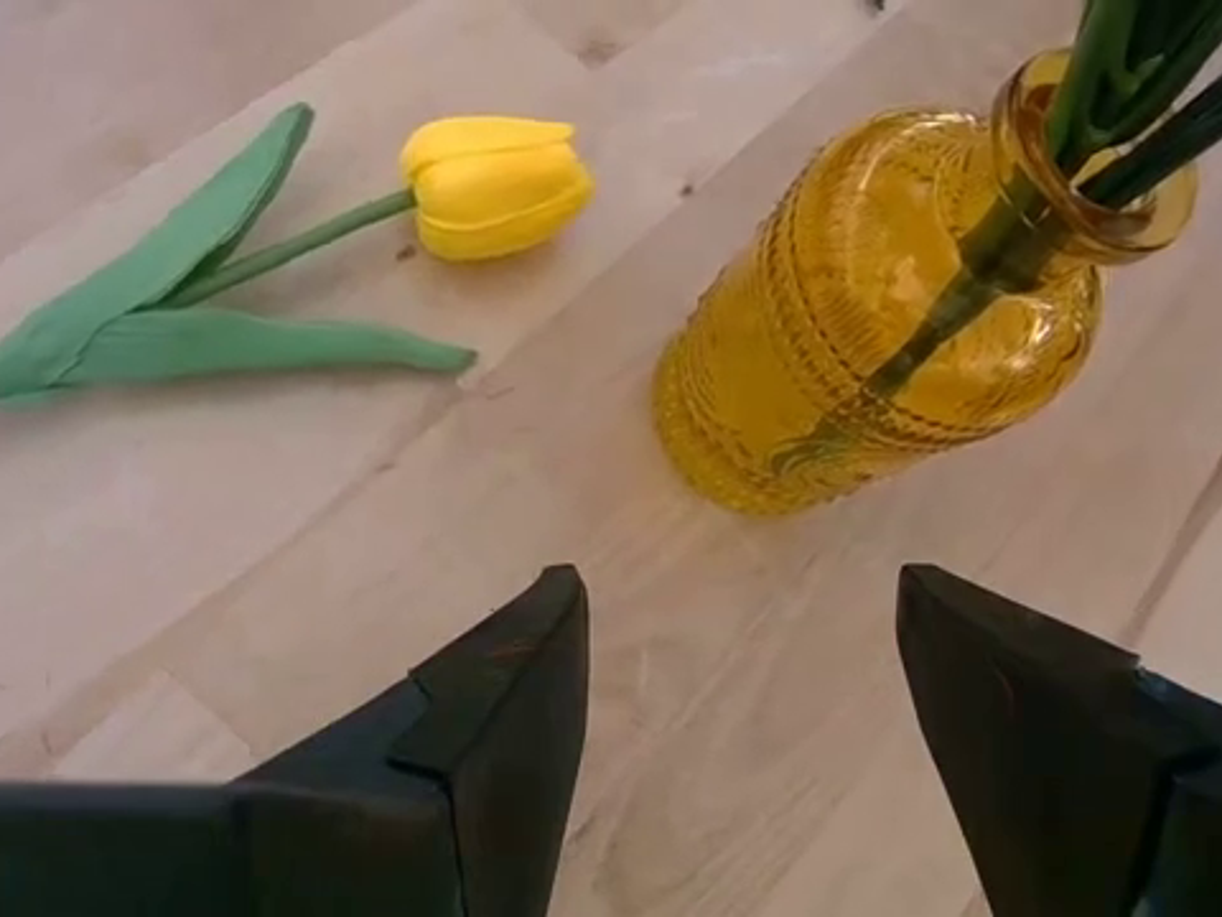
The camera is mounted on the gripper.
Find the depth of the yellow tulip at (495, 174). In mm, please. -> 195 mm
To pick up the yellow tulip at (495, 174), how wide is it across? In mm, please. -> 40 mm
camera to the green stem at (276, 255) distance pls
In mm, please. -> 193 mm
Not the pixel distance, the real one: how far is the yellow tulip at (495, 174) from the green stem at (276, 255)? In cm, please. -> 5.5 cm
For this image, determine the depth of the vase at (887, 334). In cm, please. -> 14.0 cm
